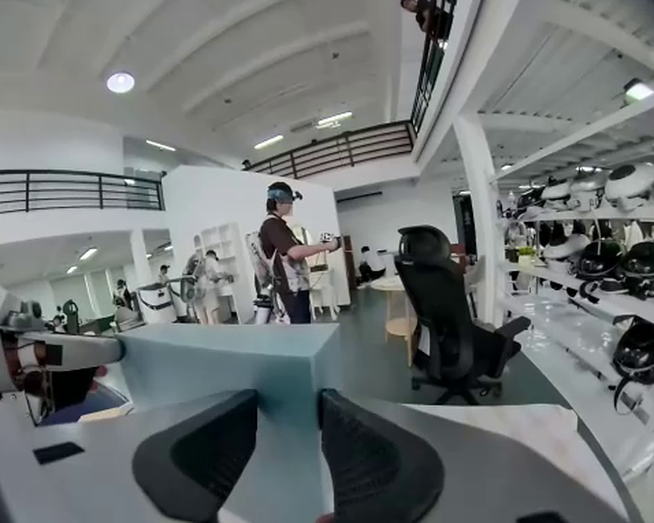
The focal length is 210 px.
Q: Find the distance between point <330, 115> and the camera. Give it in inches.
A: 274.7
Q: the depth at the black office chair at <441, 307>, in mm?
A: 892
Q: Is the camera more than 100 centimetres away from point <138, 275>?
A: yes
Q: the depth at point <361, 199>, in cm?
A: 550.6
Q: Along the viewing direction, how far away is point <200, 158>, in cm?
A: 579.3
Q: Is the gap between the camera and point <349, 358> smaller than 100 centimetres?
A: no
